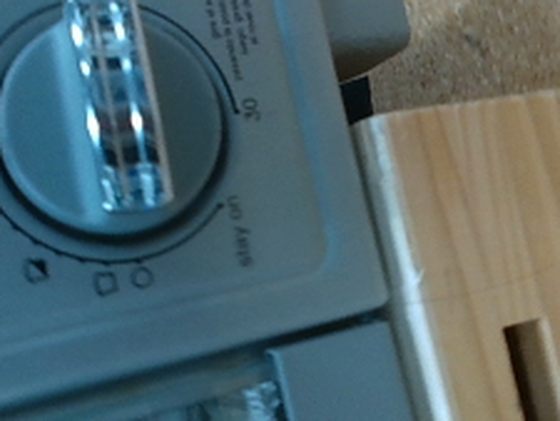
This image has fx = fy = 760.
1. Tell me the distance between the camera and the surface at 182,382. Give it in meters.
0.13 m
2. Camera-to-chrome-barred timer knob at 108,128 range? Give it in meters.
0.10 m
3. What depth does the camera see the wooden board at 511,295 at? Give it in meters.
0.15 m
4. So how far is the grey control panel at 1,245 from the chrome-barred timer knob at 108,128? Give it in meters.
0.03 m
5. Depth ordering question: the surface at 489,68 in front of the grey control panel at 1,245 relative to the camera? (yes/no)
No
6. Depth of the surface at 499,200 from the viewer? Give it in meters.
0.15 m
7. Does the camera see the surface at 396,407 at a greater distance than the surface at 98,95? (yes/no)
Yes
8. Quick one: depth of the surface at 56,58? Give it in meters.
0.12 m
